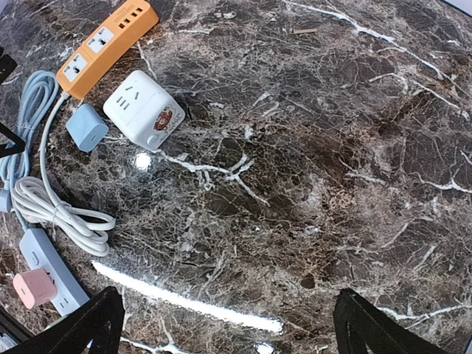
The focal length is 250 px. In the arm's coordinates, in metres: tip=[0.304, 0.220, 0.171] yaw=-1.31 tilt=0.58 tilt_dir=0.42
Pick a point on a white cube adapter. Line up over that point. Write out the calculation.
White cube adapter: pixel (140, 107)
Spot straight below the gripper: (246, 247)
Error right in the image ≈ -0.094 m
Error up in the image ≈ 0.132 m
Image right, in the arm's axes = (cos(yaw), sin(yaw)) = (cos(-1.31), sin(-1.31)) = (0.258, -0.966)
Image up, in the arm's axes = (-sin(yaw), cos(yaw)) = (0.966, 0.258)
Move = error right × image right + error up × image up = -0.094 × (0.258, -0.966) + 0.132 × (0.966, 0.258) = (0.103, 0.125) m
Target = tip + move = (0.304, 0.220) + (0.103, 0.125) = (0.407, 0.345) m
Distance to move = √(0.103² + 0.125²) = 0.162 m
Lined up before the move (within 0.02 m)? 0.162 ≥ 0.02, so no
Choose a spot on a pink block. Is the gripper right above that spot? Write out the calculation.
Pink block: pixel (35, 287)
Spot straight below the gripper: (246, 247)
Error right in the image ≈ -0.238 m
Error up in the image ≈ -0.060 m
Image right, in the arm's axes = (cos(yaw), sin(yaw)) = (cos(-1.31), sin(-1.31)) = (0.258, -0.966)
Image up, in the arm's axes = (-sin(yaw), cos(yaw)) = (0.966, 0.258)
Move = error right × image right + error up × image up = -0.238 × (0.258, -0.966) + (-0.060) × (0.966, 0.258) = (-0.119, 0.214) m
Target = tip + move = (0.304, 0.220) + (-0.119, 0.214) = (0.185, 0.434) m
Distance to move = √((-0.119)² + 0.214²) = 0.245 m
Lined up (within 0.02 m)? 0.245 ≥ 0.02, so no
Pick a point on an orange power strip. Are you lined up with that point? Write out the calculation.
Orange power strip: pixel (135, 18)
Spot straight below the gripper: (246, 247)
Error right in the image ≈ -0.134 m
Error up in the image ≈ 0.275 m
Image right, in the arm's axes = (cos(yaw), sin(yaw)) = (cos(-1.31), sin(-1.31)) = (0.258, -0.966)
Image up, in the arm's axes = (-sin(yaw), cos(yaw)) = (0.966, 0.258)
Move = error right × image right + error up × image up = -0.134 × (0.258, -0.966) + 0.275 × (0.966, 0.258) = (0.231, 0.200) m
Target = tip + move = (0.304, 0.220) + (0.231, 0.200) = (0.535, 0.420) m
Distance to move = √(0.231² + 0.200²) = 0.306 m
Lined up (within 0.02 m)? 0.306 ≥ 0.02, so no
